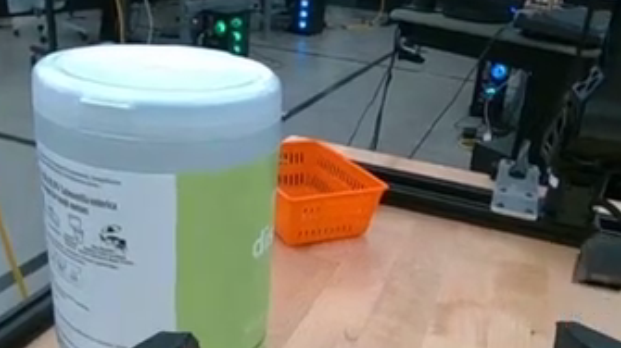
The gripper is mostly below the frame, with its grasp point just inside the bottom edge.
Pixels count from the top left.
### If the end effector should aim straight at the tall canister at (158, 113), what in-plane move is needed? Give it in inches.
left 2.8; up 0.9

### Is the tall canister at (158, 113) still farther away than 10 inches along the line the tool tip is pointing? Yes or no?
no

